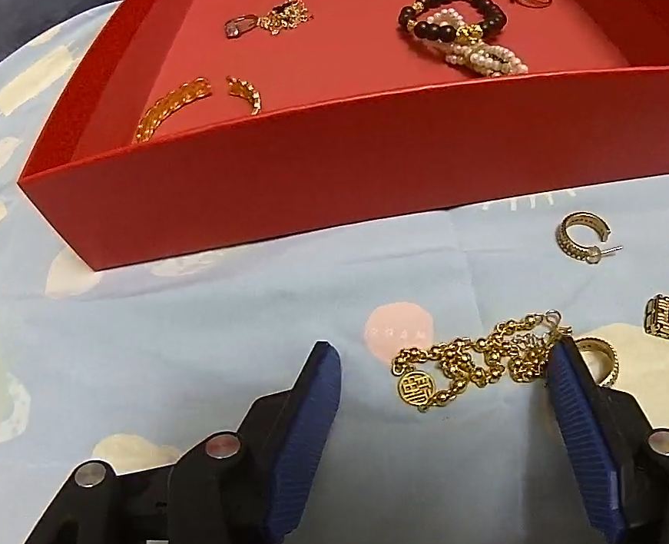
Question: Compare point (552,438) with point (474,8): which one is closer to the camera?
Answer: Point (552,438)

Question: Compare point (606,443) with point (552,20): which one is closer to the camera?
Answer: Point (606,443)

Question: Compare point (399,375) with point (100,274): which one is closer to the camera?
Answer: Point (399,375)

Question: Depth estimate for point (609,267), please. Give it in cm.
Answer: 12.8cm

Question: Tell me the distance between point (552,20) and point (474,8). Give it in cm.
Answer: 4.2cm

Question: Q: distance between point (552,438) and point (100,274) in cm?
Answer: 15.7cm

